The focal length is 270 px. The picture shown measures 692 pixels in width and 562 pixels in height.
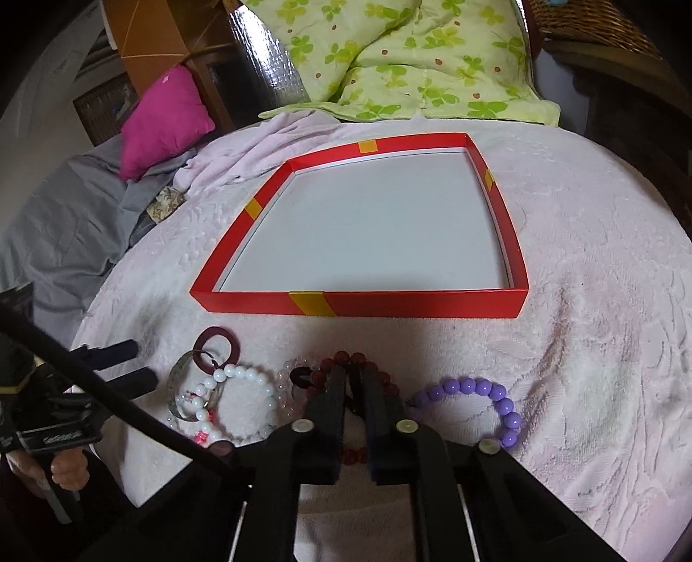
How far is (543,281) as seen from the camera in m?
0.161

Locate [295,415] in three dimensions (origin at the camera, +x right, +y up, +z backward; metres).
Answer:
(-0.035, -0.069, -0.153)

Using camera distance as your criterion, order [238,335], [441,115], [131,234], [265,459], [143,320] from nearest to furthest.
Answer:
[265,459], [238,335], [143,320], [441,115], [131,234]

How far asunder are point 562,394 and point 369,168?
12.34 inches

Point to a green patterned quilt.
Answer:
(411, 65)

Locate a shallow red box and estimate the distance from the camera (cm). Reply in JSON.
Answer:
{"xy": [389, 302], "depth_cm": 16.1}

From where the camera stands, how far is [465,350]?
148 millimetres

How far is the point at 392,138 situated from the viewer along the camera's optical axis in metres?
0.304

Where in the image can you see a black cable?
(108,397)

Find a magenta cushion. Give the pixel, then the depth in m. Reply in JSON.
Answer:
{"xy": [164, 121], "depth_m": 0.523}

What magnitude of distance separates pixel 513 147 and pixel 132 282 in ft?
2.233

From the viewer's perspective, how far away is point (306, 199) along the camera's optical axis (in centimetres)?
30.0

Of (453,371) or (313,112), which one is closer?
(453,371)

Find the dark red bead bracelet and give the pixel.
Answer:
(391, 384)

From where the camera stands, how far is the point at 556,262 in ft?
0.548

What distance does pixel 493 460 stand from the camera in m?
0.061

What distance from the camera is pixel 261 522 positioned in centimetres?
4.2

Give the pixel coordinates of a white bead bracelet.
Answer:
(255,371)

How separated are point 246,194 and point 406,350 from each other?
1.268ft

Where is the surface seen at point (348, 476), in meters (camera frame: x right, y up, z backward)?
(-0.001, -0.093, -0.123)

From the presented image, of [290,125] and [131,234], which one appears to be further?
[131,234]

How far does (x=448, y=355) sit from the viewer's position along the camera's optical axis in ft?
0.491

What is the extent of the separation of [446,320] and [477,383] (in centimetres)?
4.7
